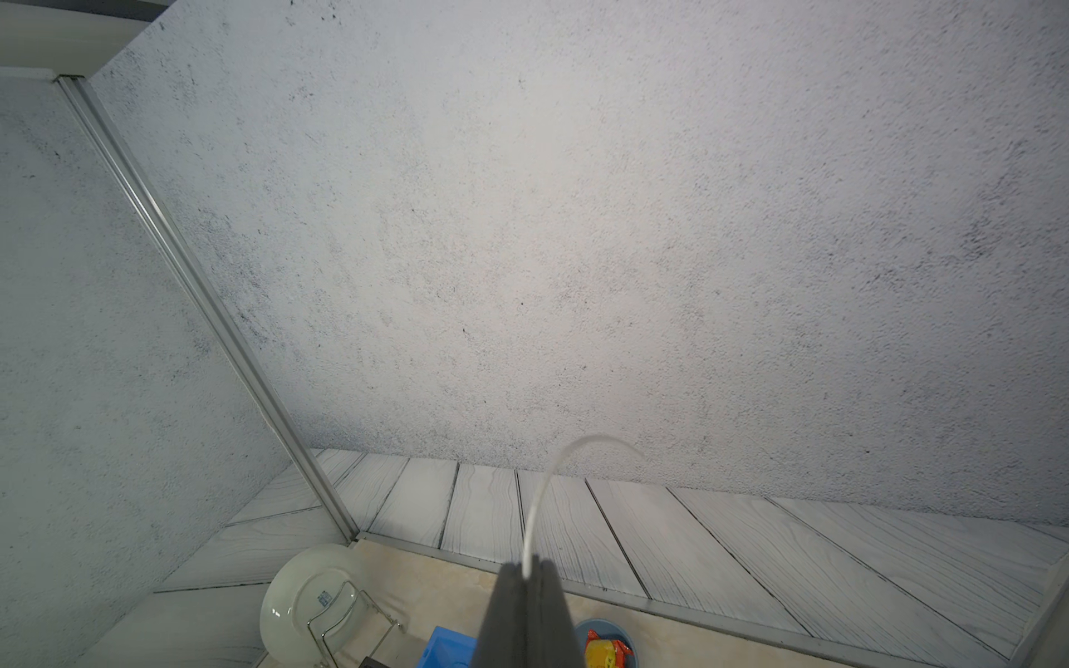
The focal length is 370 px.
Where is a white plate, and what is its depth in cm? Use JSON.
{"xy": [309, 580], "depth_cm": 63.5}
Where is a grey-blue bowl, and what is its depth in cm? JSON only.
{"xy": [607, 629], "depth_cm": 58.5}
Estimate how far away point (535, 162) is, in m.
0.391
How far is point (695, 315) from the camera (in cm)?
40.5
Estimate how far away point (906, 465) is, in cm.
39.4
